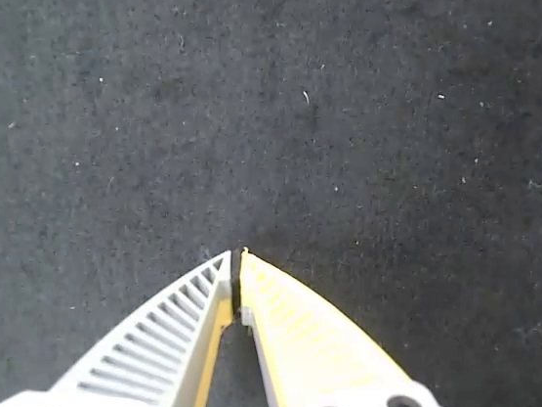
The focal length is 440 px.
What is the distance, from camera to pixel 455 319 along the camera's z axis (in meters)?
0.137

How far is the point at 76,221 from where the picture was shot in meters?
0.140

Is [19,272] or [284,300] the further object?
[19,272]

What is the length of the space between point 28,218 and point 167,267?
0.154 feet

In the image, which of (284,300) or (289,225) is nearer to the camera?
(284,300)

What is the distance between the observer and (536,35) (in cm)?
14.4

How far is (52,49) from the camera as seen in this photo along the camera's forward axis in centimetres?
14.4

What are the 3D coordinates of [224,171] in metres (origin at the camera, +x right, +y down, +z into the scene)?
(-0.015, -0.010, 0.141)

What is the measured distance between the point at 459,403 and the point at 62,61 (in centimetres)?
16.4

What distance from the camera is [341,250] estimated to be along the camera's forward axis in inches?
5.46

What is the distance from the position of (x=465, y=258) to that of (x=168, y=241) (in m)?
0.092

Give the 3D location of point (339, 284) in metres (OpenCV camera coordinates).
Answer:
(0.021, 0.025, 0.138)

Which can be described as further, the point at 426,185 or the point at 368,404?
the point at 426,185

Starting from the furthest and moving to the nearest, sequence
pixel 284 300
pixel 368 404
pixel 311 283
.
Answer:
pixel 311 283 → pixel 284 300 → pixel 368 404

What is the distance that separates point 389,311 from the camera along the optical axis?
137 millimetres

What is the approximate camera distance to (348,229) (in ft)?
0.457

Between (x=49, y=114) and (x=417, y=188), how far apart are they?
0.394ft

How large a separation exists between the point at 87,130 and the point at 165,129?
2.5cm

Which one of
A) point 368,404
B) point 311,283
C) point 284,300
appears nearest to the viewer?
point 368,404

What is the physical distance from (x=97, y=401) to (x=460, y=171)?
118 millimetres

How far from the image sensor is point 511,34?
0.144 m

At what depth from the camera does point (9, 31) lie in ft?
0.476

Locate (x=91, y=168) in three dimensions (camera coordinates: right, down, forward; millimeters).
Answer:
(-57, -11, 141)
